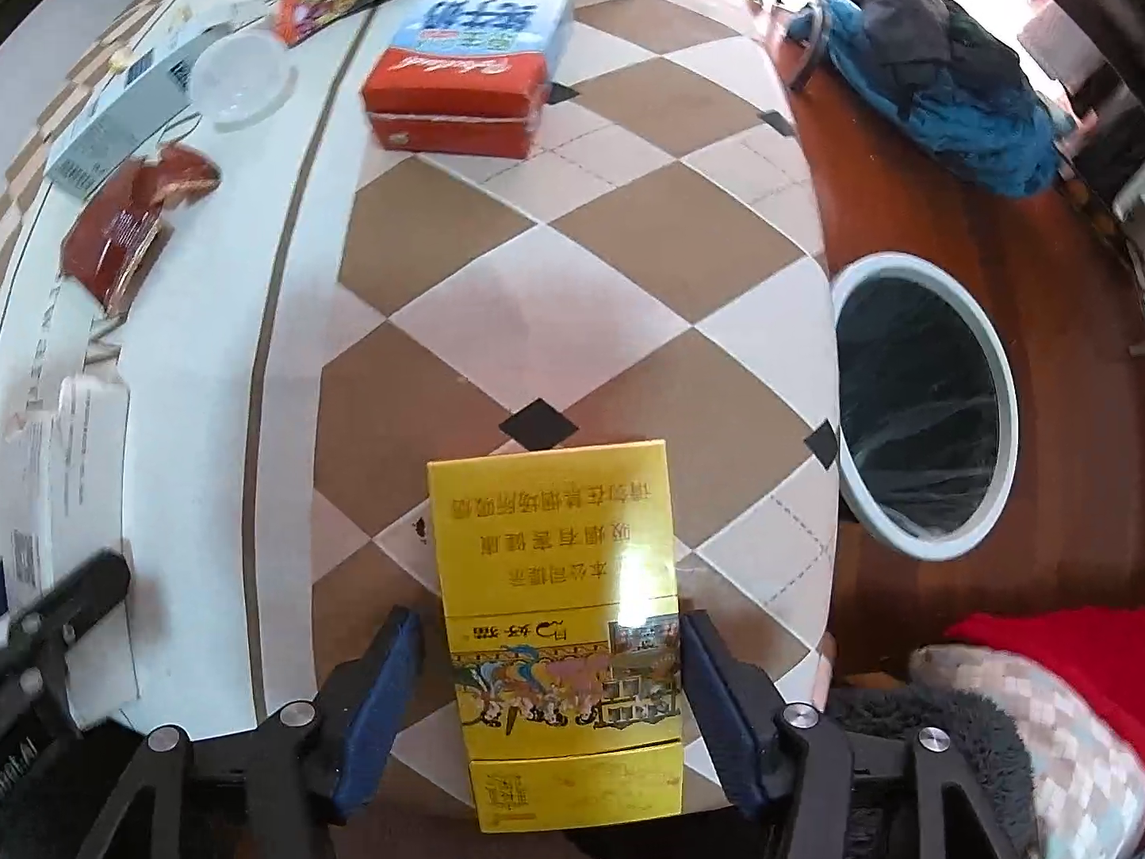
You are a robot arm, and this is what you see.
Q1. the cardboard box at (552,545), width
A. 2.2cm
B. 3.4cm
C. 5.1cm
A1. C.

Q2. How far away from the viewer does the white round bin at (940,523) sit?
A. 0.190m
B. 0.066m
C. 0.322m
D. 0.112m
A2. C.

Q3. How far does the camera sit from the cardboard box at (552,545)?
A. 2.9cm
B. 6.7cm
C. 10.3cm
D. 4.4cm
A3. C.

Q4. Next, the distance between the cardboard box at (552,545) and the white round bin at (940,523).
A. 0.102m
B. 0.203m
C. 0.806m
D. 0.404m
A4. D.

